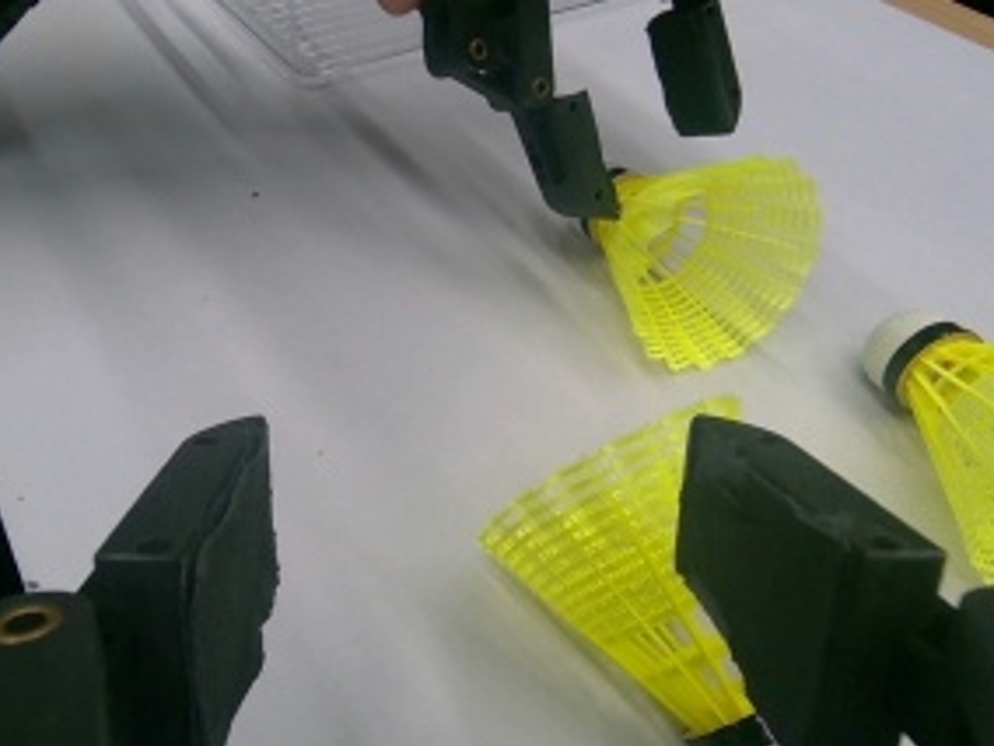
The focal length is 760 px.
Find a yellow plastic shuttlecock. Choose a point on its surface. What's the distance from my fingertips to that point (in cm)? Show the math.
Where the fingertips would meet: at (471, 464), depth: about 11.2 cm
Yellow plastic shuttlecock: at (708, 243), depth: about 24.3 cm
Forward = object depth - fingertip depth = 24.3 - 11.2 = 13.1 cm
Right of the fingertips: about 8.6 cm
Down from the fingertips: about -6.3 cm
Total distance = sqrt(forward^2 + right^2 + down^2) = sqrt(13.1^2 + 8.6^2 + (-6.3)^2) = 16.9 cm
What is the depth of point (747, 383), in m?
0.23
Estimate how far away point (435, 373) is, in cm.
23.1
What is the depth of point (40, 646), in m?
0.06
